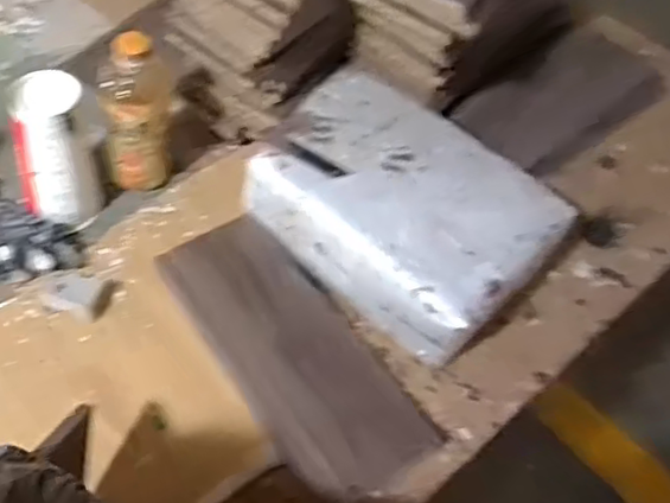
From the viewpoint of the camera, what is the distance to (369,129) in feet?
2.713

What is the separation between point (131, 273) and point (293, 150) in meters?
0.211

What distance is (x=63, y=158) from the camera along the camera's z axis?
2.396ft

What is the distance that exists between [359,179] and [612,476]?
1383 mm

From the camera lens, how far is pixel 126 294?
770mm

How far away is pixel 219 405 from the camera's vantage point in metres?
0.708

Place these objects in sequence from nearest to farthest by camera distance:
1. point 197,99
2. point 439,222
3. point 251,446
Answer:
point 251,446, point 439,222, point 197,99

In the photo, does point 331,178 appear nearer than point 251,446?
No

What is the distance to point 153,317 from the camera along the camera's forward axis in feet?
2.508

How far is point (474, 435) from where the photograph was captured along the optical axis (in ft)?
2.395

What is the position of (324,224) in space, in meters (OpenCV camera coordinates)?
(-0.012, -0.026, 0.746)

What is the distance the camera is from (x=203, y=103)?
0.887 metres

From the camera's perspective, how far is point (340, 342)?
74.2 centimetres

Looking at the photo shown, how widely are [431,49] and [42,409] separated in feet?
1.700

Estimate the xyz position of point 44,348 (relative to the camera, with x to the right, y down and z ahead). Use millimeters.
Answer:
(-286, 97, 723)

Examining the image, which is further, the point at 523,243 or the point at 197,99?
the point at 197,99

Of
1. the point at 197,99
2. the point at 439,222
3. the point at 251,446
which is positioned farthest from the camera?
the point at 197,99

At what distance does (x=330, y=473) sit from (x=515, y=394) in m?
0.227

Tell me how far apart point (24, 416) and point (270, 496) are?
0.788 ft

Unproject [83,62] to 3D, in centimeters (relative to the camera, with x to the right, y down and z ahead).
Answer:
(-33.6, -25.5, 98.5)

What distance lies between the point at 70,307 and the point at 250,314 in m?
0.182

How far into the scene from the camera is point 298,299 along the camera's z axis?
0.760 metres
